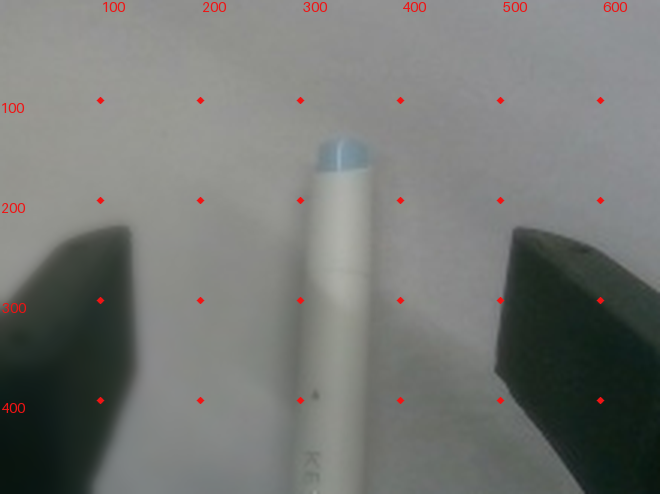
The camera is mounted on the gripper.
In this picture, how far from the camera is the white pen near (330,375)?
Somewhere near 12.3 centimeters.
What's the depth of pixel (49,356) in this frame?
I'd say 6.4 centimeters.
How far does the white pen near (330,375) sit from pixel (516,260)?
Close to 4.3 centimeters.
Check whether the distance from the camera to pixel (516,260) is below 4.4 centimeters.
No
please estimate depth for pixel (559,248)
It's about 9.2 centimeters away.
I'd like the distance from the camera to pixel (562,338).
8.7 centimeters from the camera.
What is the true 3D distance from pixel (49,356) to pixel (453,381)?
It's about 8.7 centimeters.
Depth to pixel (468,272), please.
The depth is 13.9 centimeters.
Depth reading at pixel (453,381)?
13.3 centimeters or so.
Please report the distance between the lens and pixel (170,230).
It's roughly 14.0 centimeters from the lens.
